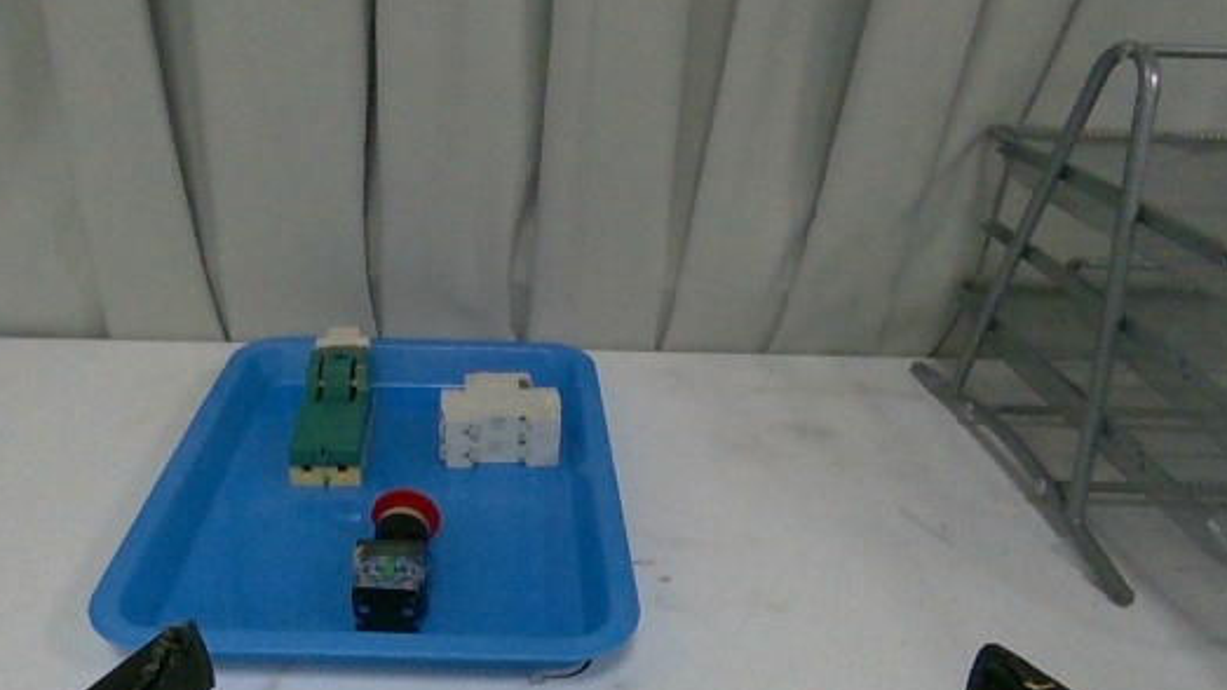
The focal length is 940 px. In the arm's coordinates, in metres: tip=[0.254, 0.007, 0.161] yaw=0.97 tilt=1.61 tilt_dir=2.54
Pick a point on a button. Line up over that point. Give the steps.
Button: at (400, 557)
Where the gripper would land: below the image
Error right in the image ≈ -0.047 m
Error up in the image ≈ 0.319 m
Image right, in the arm's axes = (cos(yaw), sin(yaw)) = (cos(0.97), sin(0.97)) = (0.565, 0.825)
Image up, in the arm's axes = (-sin(yaw), cos(yaw)) = (-0.825, 0.565)
Move = error right * image right + error up * image up = -0.047 * (0.565, 0.825) + 0.319 * (-0.825, 0.565) = (-0.290, 0.141) m
Target = tip + move = (0.254, 0.007) + (-0.290, 0.141) = (-0.036, 0.148) m
Distance to move = sqrt((-0.290)^2 + 0.141^2) = 0.322 m
Lined up already (within 0.02 m)? 0.322 >= 0.02, so no
